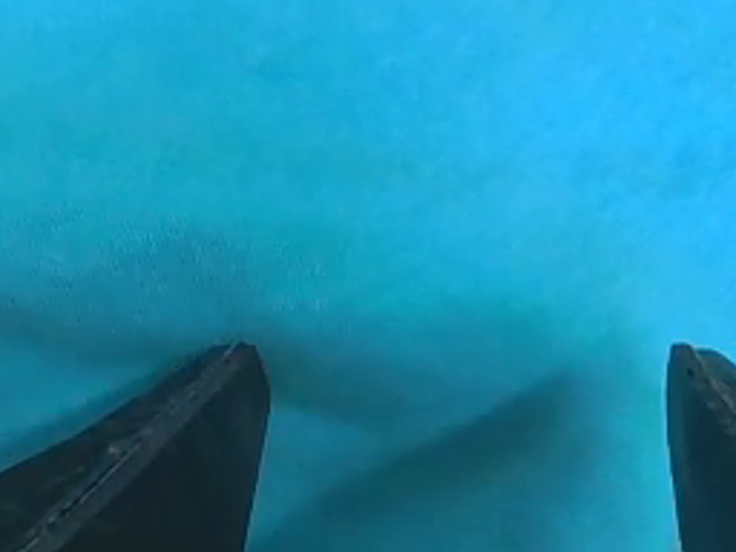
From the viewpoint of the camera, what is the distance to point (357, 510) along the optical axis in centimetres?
16.7

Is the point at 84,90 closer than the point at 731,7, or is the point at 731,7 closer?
the point at 84,90

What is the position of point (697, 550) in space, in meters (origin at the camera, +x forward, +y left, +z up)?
(0.123, -0.037, -0.031)

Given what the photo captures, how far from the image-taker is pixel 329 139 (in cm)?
16.6

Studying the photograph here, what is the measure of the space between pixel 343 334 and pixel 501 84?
0.154ft

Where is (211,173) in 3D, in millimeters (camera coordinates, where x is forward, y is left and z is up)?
(160, 21, 14)

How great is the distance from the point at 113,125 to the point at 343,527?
65 mm

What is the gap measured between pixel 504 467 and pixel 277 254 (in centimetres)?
4.8

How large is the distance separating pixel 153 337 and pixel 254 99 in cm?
3.6

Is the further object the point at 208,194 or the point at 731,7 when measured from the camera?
the point at 731,7

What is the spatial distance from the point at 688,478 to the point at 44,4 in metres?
0.103

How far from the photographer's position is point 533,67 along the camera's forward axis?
0.583 feet

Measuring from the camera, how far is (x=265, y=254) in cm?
16.1

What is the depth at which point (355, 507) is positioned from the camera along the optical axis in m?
0.166

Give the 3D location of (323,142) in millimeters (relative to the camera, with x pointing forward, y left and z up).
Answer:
(165, 6, 20)

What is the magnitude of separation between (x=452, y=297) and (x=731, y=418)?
65 millimetres

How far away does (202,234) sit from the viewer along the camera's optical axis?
0.159 m

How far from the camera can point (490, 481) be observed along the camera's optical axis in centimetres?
17.3

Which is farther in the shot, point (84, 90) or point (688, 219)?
point (688, 219)

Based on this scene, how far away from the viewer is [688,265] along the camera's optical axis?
18.3cm

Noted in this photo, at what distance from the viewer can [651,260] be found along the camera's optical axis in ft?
0.592
